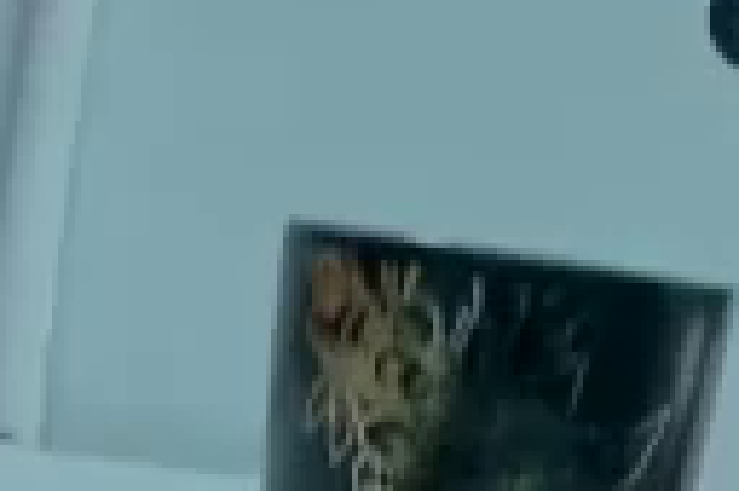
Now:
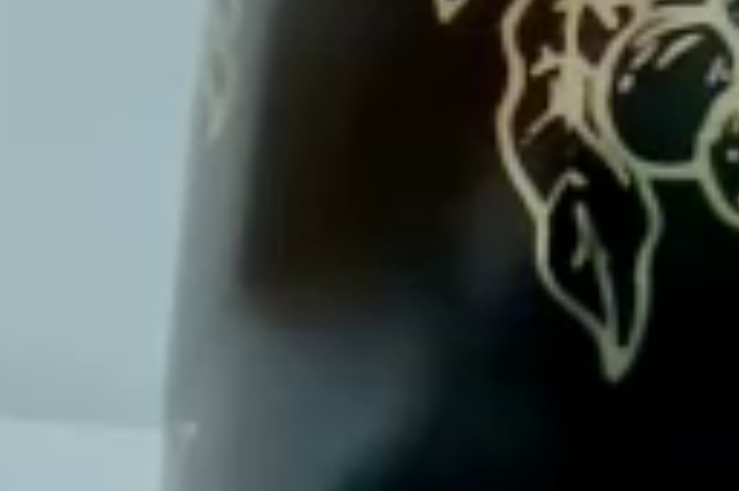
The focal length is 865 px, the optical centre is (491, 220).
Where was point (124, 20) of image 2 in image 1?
[317, 137]
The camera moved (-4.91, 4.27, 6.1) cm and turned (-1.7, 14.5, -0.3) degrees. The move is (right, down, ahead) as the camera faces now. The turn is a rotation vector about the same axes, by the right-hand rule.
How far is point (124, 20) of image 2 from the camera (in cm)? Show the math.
Same point in image 1: (317, 137)
Lens distortion: too large to triangulate
Estimated depth ~ 48.4 cm
